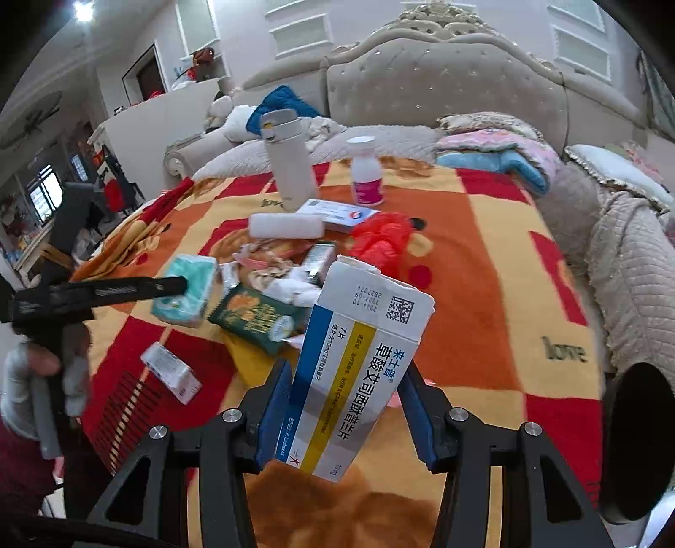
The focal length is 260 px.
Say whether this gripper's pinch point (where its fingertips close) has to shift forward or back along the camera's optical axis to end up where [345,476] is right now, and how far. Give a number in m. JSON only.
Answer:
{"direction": "forward", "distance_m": 0.023}

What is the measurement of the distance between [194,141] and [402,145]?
56.82 inches

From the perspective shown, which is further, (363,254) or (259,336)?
(363,254)

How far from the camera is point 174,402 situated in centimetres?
20.8

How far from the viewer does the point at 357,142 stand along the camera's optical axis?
318mm

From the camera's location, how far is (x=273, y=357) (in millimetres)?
198

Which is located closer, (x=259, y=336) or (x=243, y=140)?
(x=259, y=336)

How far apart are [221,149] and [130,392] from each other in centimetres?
183.8

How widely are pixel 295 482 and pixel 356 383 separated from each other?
12.1cm

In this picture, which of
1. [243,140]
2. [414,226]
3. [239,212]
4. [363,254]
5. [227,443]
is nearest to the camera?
[227,443]

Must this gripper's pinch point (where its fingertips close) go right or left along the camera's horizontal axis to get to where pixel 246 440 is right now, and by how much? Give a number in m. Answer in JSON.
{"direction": "left", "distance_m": 0.030}

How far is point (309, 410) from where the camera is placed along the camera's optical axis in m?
0.11

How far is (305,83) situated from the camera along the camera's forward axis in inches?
50.90

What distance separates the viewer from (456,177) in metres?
0.42

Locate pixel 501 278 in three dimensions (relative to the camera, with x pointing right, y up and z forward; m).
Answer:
(0.173, 0.022, 0.239)

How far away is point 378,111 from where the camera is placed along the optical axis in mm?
1220

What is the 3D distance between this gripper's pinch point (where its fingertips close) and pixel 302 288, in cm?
11.3

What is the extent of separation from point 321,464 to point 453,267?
0.769 feet

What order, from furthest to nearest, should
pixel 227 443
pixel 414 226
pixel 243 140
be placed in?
pixel 243 140, pixel 414 226, pixel 227 443

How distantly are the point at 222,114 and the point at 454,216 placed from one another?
6.917 ft

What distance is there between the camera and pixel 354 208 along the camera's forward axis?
1.139 feet

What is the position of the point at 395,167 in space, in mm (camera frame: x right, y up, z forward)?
(114, 271, 479)

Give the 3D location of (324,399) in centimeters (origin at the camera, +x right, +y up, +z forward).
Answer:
(-0.6, -4.2, 10.3)

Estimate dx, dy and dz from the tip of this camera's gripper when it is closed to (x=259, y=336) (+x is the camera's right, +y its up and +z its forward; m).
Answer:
(-0.066, 0.006, 0.073)

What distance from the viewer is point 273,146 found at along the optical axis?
0.33 metres

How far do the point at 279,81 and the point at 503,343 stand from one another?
2035 millimetres
